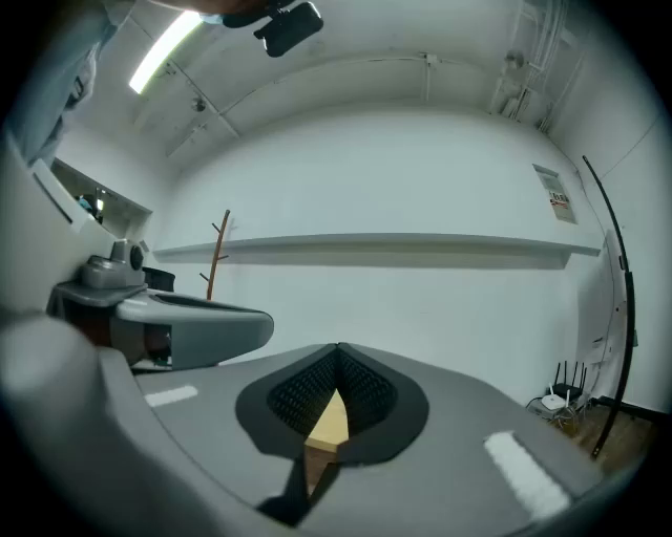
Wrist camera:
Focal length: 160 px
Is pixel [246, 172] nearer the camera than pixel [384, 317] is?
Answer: Nope.
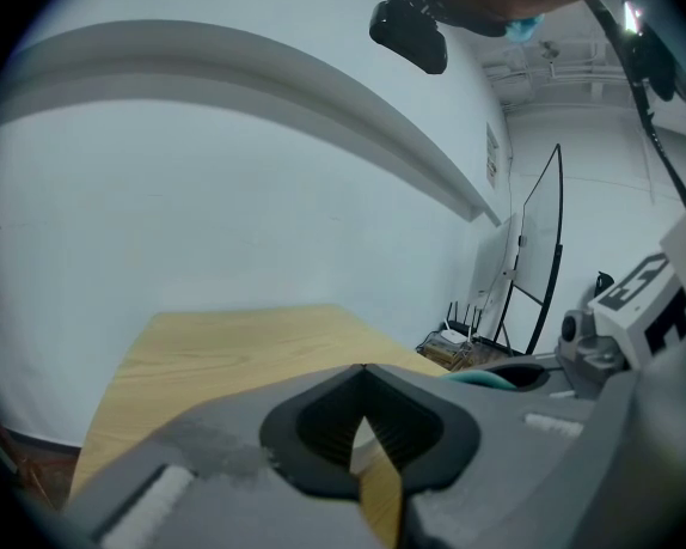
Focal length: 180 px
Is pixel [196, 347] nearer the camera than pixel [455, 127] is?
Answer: Yep.
